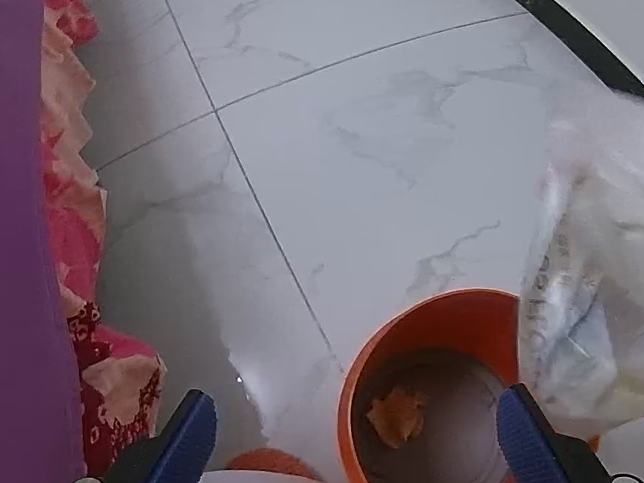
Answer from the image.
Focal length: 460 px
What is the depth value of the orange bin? Close to 17.7 inches.
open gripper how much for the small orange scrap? Roughly 2.9 inches.
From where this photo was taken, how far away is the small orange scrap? Maybe 20.9 inches.
